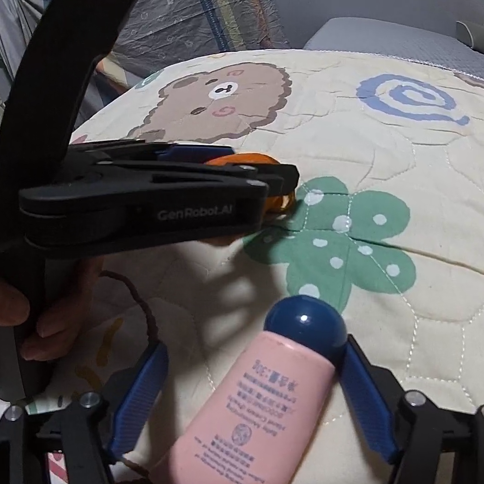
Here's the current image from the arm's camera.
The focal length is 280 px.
The overall length of the blue cap seen at (305,319) works out to 0.034 m.
For the tube seen at (233,463) versus the blue cap seen at (305,319), the deeper object is the blue cap.
